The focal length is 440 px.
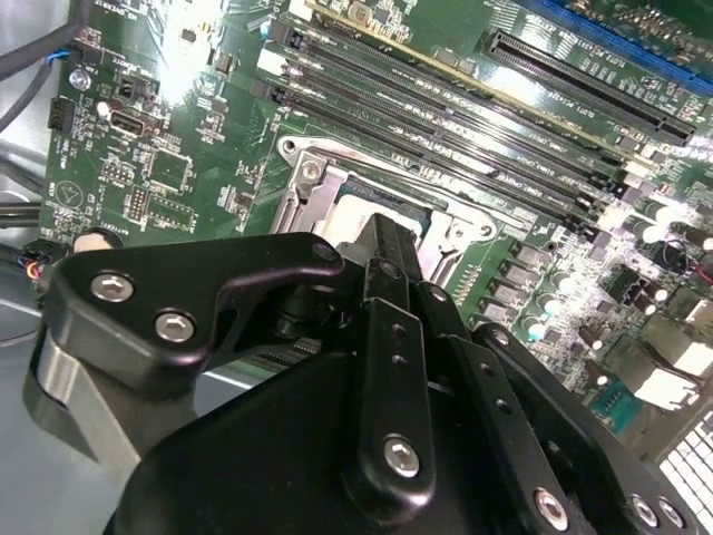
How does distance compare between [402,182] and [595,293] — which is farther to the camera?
[595,293]

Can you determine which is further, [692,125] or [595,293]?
[595,293]

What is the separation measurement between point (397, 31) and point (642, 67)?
0.322 ft

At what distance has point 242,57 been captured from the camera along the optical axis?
0.175 metres

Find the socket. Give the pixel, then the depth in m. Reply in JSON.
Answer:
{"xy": [318, 184], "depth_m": 0.189}

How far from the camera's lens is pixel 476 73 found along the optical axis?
17.5 centimetres

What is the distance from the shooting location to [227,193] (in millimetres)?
197

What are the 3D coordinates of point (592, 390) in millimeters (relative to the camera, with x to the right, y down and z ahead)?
(128, 68, 236)

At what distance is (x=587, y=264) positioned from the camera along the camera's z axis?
207 mm

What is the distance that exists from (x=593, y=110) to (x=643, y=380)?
0.402ft

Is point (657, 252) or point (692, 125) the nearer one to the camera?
point (692, 125)

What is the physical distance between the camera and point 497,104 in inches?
7.05

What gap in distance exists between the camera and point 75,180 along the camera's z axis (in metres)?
0.196

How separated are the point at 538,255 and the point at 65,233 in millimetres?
220

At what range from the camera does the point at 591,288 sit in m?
0.212

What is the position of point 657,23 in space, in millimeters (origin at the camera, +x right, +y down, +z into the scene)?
(94, -74, 135)

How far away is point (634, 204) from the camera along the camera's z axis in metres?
0.177

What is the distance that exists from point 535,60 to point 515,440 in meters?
0.145
